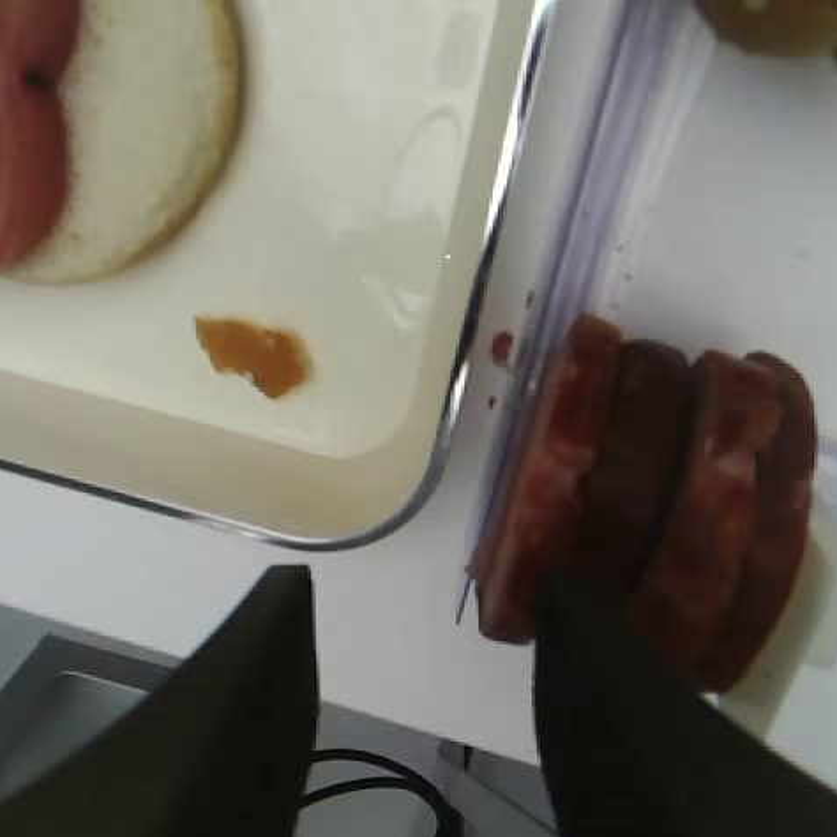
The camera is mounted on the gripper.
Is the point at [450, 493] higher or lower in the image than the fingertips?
The point at [450, 493] is higher in the image.
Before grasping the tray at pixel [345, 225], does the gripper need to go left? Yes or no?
yes
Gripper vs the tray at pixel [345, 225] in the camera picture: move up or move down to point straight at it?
I'd say up.
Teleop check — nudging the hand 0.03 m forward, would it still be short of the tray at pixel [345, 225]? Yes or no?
yes
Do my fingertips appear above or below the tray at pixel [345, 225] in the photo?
The fingertips appear below the tray at pixel [345, 225] in the photo.
